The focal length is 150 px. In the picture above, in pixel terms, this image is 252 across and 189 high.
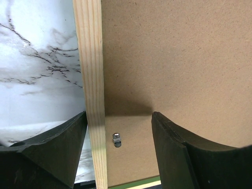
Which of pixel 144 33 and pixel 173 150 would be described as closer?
pixel 173 150

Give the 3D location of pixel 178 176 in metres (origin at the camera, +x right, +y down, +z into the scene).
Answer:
(0.026, 0.040, 0.077)

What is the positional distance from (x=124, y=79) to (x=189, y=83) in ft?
0.217

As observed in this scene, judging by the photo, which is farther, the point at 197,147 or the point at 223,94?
the point at 223,94

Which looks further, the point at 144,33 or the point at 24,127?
the point at 24,127

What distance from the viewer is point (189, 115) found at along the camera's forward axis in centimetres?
17.7

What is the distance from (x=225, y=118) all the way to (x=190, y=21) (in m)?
0.140

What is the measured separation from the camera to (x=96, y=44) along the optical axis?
10.0 centimetres

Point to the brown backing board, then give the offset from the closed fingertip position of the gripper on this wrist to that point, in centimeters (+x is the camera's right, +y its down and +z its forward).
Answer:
[177,59], offset (5.0, -5.1, -1.7)

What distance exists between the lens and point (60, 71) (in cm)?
12.0

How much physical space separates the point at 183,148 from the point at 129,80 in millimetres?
78

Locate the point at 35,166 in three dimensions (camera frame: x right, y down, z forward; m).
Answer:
(-0.038, 0.029, 0.063)

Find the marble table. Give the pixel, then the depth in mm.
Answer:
[40, 59], 111 mm

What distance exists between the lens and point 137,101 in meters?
0.148

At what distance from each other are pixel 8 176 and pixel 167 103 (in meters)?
0.136

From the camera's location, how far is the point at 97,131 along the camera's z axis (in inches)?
5.67

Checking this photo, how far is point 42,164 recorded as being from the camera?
0.226 feet

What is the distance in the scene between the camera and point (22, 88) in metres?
0.120

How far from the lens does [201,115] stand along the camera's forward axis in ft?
0.598
